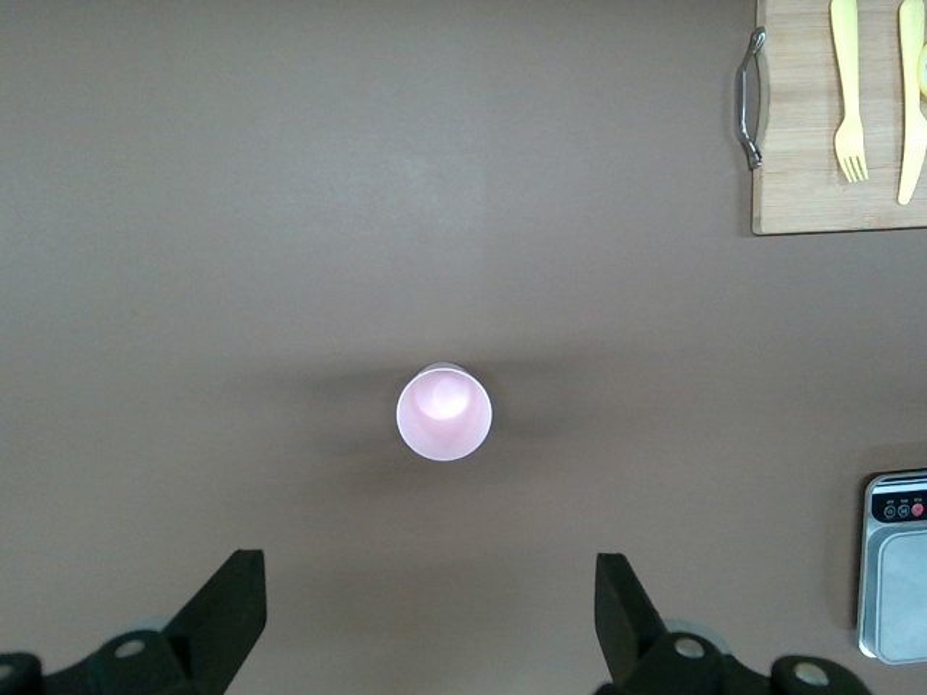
Question: How much farther forward along the gripper's pointing direction is the pink cup than the fingertips?
Answer: 14.3 inches.

Question: Hey, is the hand aimed at the pink cup to within about 0.5 inches? Write 1 for yes and 0 for no.
Answer: 0

